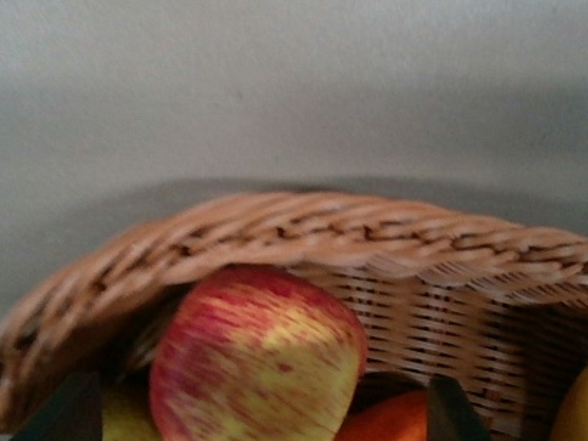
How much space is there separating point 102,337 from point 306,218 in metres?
0.086

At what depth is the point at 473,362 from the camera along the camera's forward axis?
24.9 centimetres

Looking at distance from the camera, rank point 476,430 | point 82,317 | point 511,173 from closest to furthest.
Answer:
point 476,430
point 82,317
point 511,173

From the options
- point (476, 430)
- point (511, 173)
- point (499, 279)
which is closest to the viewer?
point (476, 430)

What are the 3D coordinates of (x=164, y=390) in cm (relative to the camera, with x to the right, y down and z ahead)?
(-4.0, 5.2, 17.2)

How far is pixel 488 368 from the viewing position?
9.95 inches

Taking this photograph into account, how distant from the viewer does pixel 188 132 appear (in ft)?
0.717

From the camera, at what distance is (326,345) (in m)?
0.172

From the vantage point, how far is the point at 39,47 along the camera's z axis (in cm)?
20.4

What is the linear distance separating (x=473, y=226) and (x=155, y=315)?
0.394 ft

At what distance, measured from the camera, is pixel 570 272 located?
0.599ft

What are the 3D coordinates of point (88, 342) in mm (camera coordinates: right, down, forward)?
(-68, 41, 186)

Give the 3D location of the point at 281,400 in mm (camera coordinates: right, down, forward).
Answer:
(-4, 52, 164)

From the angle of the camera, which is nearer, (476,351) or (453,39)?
(453,39)

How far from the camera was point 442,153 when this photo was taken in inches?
9.11

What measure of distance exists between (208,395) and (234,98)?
0.368 ft

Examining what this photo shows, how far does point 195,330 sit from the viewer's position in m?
0.171

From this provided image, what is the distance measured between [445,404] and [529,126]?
5.65 inches

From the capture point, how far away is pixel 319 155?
0.742 ft

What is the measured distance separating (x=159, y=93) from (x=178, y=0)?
0.035 meters

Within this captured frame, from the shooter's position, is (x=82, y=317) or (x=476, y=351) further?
(x=476, y=351)

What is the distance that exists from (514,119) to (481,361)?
0.353ft

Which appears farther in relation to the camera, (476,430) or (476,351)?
(476,351)
